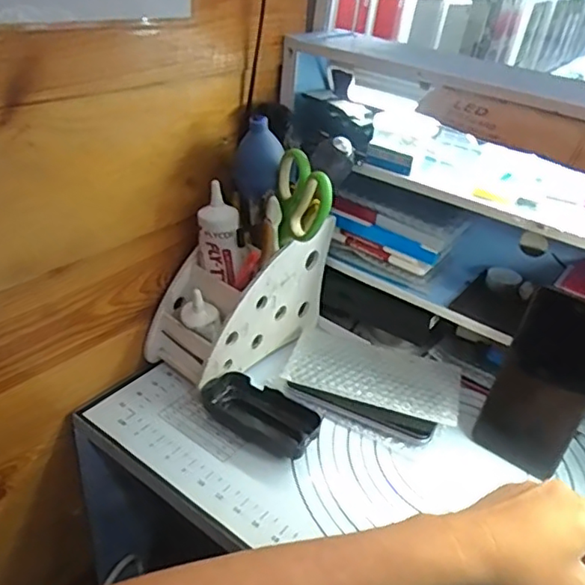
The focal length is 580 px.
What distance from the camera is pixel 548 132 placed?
16.96 inches

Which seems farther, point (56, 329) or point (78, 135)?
point (56, 329)

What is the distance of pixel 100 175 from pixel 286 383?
0.851 feet

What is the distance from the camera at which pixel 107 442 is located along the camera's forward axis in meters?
0.50

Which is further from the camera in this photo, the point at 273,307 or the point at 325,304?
the point at 325,304

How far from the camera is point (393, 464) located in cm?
52.6

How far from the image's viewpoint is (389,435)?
0.54 m

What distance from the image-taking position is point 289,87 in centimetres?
58.8

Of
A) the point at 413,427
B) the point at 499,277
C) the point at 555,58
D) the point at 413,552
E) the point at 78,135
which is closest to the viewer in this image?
the point at 413,552

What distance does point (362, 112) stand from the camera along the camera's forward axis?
559mm

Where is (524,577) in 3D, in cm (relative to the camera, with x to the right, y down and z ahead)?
(14.4, 17.7, 36.2)

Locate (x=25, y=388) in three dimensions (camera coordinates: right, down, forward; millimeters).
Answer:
(-219, 79, 478)

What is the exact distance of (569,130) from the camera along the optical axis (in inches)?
16.89

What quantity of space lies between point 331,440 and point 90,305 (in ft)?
0.81

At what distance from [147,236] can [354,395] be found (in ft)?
0.80

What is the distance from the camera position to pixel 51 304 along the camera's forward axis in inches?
18.34

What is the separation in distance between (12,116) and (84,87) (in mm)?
57

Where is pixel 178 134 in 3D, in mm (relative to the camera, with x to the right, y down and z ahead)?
(-98, -137, 502)

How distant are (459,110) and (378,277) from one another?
0.21 meters

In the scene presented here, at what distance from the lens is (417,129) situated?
0.55 meters

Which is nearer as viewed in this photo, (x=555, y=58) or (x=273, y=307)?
(x=273, y=307)

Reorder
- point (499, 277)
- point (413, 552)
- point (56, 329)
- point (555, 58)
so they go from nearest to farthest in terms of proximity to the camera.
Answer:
1. point (413, 552)
2. point (56, 329)
3. point (499, 277)
4. point (555, 58)

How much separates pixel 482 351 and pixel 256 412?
254 millimetres
